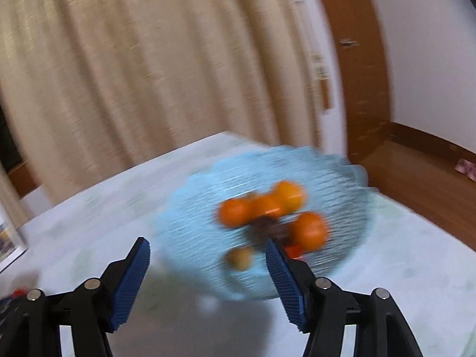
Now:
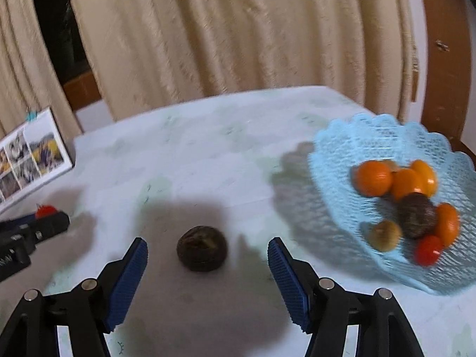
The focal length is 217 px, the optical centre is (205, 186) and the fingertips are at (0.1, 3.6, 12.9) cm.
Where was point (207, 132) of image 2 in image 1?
[118, 205]
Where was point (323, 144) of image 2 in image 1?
[180, 201]
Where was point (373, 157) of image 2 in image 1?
[236, 194]
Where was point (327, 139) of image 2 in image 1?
[184, 195]
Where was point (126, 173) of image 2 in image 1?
[63, 250]
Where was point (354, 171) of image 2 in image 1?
[217, 213]
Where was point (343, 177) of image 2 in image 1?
[206, 220]
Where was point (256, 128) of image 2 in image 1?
[155, 192]
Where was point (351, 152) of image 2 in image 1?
[215, 196]
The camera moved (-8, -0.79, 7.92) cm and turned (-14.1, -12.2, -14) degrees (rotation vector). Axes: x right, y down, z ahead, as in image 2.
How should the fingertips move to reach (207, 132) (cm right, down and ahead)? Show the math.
Match in image 1: (118, 205)
Lens distortion: too large to triangulate
Estimated depth: about 34.8 cm
Right of the camera = (x - centre x) * depth / focal length = (207 - 205) * 34.8 / 217 = 0.3 cm
Down from the camera = (y - centre y) * depth / focal length = (132 - 186) * 34.8 / 217 = -8.7 cm
From the fingertips = (right, down, depth) - fingertips = (0.3, -8.7, 34.8) - (0.1, 3.6, 12.9) = (0.2, -12.3, 21.9) cm
Between the fingers? no
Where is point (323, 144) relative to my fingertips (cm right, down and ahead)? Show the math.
Match in image 1: (180, 201)
Lens distortion: too large to triangulate
Estimated depth: about 17.4 cm
Right of the camera: about 10.8 cm
Down from the camera: about -3.8 cm
From the fingertips = (right, down, depth) - fingertips = (10.8, -3.8, 17.4) - (0.1, 3.6, 12.9) = (10.7, -7.4, 4.5) cm
Between the fingers? no
